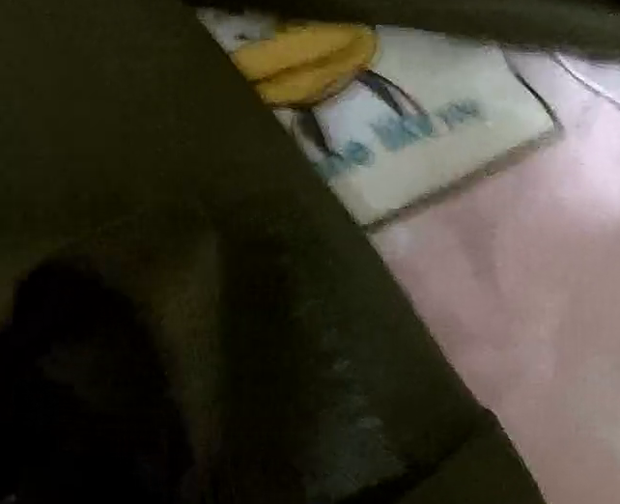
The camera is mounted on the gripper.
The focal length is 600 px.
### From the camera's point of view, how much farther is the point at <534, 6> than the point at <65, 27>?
9.8 centimetres, approximately.

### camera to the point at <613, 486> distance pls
Somewhere near 26.2 centimetres.

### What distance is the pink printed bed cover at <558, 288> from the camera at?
The depth is 27.3 centimetres.

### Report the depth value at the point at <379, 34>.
It's 27.0 centimetres away.

